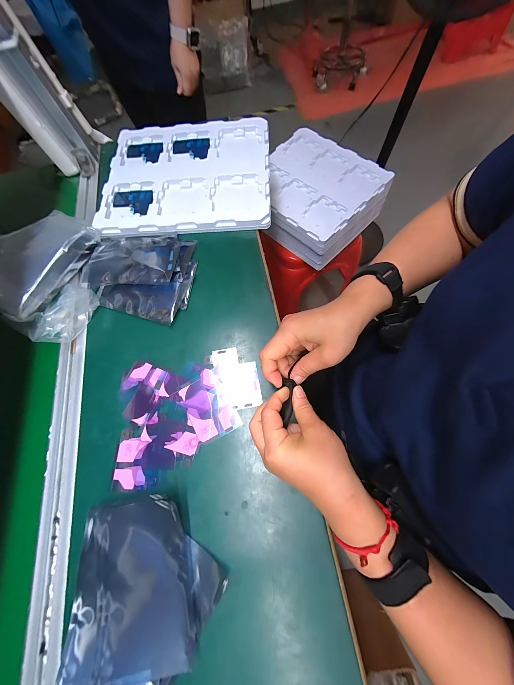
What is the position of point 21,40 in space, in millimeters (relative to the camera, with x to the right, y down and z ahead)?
(-364, -465, 356)

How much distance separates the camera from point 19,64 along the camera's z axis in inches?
14.05

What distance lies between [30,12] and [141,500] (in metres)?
2.47

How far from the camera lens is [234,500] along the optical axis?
0.27 meters

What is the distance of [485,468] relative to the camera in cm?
13.9

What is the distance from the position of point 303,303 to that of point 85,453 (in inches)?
42.93

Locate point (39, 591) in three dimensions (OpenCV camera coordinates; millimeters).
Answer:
(-251, 288, 266)

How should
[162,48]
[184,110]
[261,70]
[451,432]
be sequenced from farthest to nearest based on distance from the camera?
[261,70], [184,110], [162,48], [451,432]

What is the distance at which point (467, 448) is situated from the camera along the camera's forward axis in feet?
0.49

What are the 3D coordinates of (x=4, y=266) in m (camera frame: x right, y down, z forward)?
(-0.394, -0.118, 0.360)

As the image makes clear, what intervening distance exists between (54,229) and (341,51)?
2476mm

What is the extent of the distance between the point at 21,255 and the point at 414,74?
1.01 metres

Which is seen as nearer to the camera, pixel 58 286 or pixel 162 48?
pixel 58 286

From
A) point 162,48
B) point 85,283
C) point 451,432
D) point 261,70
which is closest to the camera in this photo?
point 451,432

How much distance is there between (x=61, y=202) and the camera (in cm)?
55.8

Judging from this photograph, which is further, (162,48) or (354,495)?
(162,48)

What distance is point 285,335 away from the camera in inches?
9.54

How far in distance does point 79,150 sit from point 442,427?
72.6cm

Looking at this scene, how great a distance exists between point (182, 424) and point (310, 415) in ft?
0.56

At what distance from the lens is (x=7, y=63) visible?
1.151ft

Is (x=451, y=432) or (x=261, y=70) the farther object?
(x=261, y=70)

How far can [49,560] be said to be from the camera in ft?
0.89

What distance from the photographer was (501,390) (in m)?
0.14
